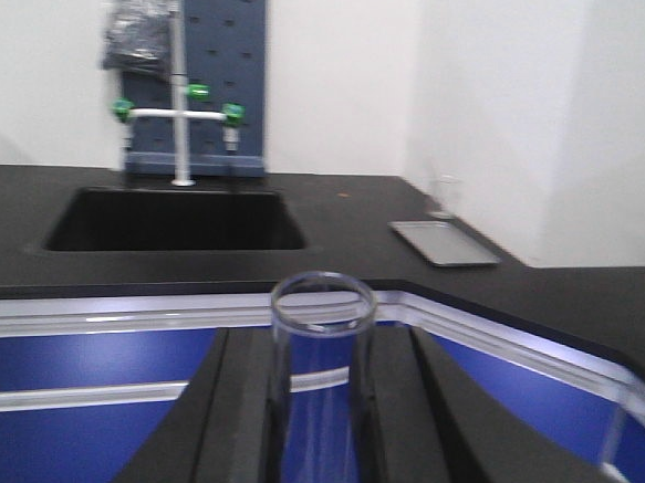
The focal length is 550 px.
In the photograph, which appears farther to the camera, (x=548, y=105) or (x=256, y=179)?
(x=256, y=179)

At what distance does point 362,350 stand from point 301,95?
5.070 ft

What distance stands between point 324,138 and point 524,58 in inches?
26.45

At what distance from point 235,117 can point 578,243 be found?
0.774m

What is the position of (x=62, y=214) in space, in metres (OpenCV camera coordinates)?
(-0.554, -0.057, 1.163)

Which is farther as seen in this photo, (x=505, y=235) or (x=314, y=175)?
(x=314, y=175)

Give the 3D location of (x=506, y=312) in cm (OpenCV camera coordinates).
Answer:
(30.6, 11.8, 92.3)

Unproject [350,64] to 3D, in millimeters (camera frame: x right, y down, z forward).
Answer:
(81, -518, 1580)

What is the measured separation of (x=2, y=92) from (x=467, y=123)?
1.188 meters

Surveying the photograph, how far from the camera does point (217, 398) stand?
9.5 centimetres

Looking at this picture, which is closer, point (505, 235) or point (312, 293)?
point (312, 293)

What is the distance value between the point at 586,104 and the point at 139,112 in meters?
0.986

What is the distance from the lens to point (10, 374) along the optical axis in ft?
3.054

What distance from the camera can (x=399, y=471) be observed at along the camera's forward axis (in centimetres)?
8.0

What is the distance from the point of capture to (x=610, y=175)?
42.25 inches

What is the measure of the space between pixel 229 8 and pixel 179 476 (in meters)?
1.516

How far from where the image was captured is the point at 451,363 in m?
0.103

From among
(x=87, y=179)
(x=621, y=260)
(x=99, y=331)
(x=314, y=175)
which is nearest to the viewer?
(x=99, y=331)

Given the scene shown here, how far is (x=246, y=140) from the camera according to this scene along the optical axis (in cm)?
156.2

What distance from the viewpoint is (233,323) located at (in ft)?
3.244

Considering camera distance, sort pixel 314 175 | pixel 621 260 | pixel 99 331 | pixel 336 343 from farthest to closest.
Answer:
pixel 314 175
pixel 621 260
pixel 99 331
pixel 336 343

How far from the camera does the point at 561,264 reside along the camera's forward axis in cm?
112.4

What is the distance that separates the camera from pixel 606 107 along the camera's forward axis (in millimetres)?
1021
